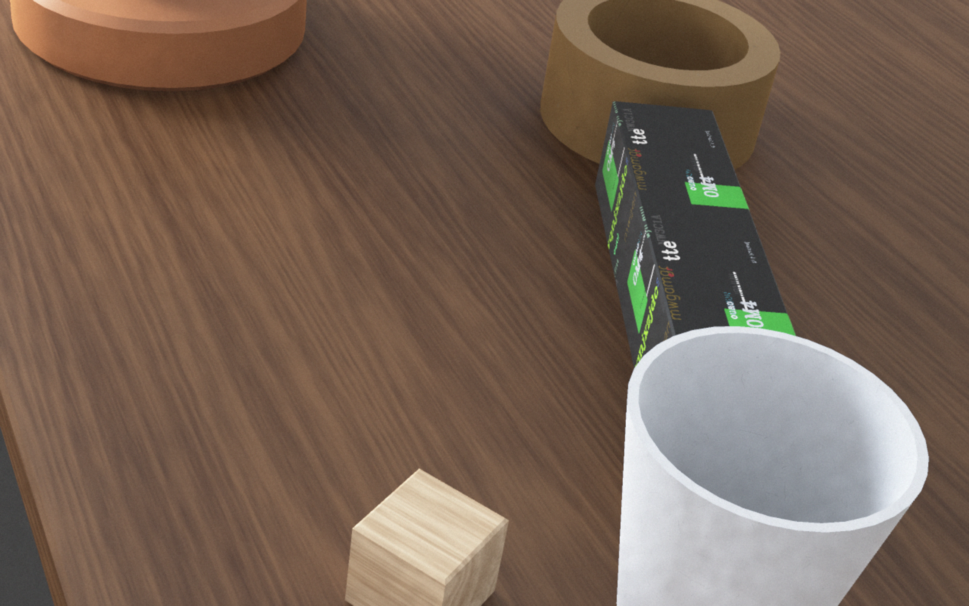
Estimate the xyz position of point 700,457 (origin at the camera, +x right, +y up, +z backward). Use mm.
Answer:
(66, -47, -419)

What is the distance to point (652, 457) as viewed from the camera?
35.2 centimetres

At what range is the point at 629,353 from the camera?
1.694 ft

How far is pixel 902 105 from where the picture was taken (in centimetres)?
71.7

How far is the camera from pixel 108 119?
0.602 m

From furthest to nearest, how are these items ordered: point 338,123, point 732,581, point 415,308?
point 338,123
point 415,308
point 732,581

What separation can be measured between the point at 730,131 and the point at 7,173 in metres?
0.313

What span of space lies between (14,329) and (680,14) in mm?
356

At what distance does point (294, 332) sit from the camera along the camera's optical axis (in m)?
0.500

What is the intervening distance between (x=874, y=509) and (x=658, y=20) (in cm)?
35.3

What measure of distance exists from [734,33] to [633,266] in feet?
0.608

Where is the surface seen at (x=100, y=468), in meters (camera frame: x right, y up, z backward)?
(-0.121, -0.052, -0.433)

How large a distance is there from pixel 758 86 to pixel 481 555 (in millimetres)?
308

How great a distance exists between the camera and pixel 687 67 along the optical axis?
68.3cm

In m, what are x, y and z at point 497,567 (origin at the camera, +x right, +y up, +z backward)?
(0.004, -0.078, -0.405)

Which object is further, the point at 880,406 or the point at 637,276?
the point at 637,276

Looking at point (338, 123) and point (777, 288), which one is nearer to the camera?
point (777, 288)

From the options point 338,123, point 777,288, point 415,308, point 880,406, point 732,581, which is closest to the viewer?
point 732,581

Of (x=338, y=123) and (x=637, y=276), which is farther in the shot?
(x=338, y=123)

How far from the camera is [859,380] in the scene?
393mm

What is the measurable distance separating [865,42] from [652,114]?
0.253m

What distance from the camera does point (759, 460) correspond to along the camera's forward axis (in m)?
0.419

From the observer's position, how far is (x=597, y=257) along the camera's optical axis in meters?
0.566
